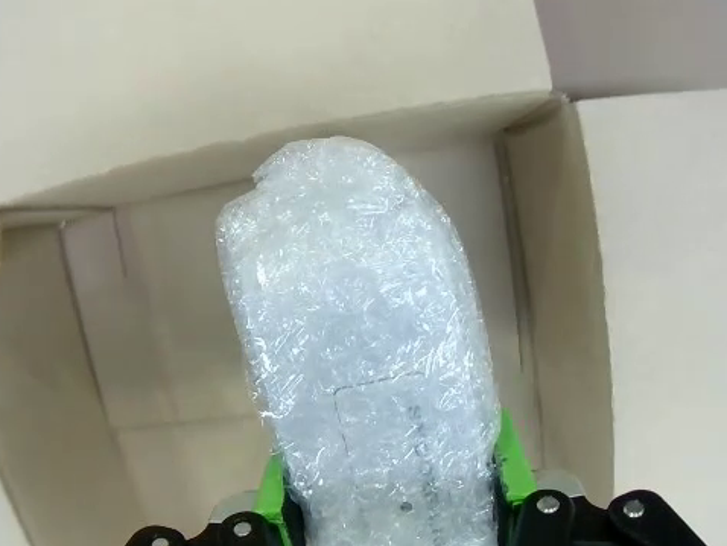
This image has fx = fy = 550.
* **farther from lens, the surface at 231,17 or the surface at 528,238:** the surface at 528,238
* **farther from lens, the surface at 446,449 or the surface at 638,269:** the surface at 638,269
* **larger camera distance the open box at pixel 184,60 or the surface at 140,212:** the surface at 140,212
